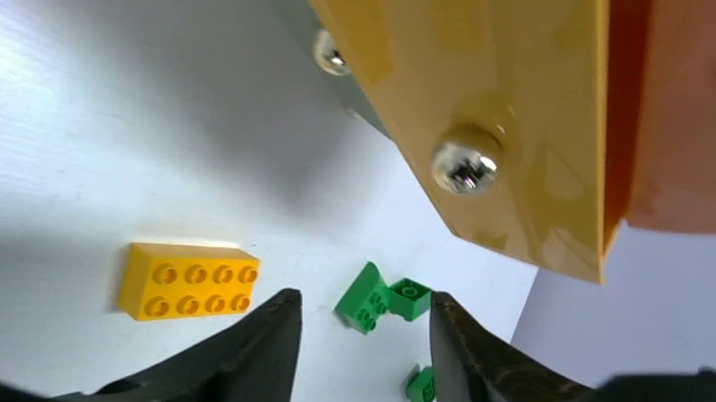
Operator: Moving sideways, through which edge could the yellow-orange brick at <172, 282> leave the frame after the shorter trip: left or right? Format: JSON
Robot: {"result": "left"}
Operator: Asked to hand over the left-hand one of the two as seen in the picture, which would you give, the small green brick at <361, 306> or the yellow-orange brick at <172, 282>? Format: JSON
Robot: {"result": "the yellow-orange brick"}
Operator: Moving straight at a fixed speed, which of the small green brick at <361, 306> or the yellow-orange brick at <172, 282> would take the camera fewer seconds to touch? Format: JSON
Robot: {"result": "the yellow-orange brick"}
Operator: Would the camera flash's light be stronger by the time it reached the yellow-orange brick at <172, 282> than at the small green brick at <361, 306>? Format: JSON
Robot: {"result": "yes"}
